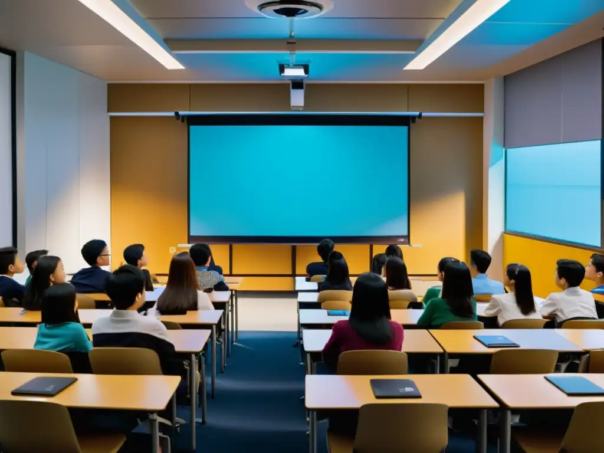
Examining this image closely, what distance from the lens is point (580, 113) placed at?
696 cm

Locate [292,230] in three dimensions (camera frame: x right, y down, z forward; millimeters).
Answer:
(-140, 68, 9344)

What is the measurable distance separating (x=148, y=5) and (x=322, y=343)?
3.47 m

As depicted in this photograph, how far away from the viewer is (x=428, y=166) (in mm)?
9492

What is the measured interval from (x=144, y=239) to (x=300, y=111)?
3164 millimetres

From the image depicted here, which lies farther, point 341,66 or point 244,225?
point 244,225

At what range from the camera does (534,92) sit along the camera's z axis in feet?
26.5

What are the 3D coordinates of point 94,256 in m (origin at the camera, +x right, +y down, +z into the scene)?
(-1.87, 0.27, 5.49)

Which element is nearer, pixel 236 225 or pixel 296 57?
pixel 296 57

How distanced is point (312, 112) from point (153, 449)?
7.12 m

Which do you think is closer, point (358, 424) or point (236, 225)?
point (358, 424)

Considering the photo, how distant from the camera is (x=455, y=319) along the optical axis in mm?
4242

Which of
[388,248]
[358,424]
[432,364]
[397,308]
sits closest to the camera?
[358,424]

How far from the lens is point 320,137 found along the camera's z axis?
9242 millimetres

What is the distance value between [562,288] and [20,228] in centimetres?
588

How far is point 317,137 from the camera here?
9242 millimetres

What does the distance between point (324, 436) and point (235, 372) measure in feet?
5.39

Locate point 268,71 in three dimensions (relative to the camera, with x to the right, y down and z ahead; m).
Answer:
(-0.46, -2.13, 8.34)

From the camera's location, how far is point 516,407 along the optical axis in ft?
8.54

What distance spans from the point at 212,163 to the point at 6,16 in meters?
4.04

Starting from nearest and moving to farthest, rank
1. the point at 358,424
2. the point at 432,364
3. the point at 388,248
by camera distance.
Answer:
the point at 358,424
the point at 432,364
the point at 388,248

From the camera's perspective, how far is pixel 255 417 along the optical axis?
173 inches

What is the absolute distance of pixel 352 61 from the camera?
755cm
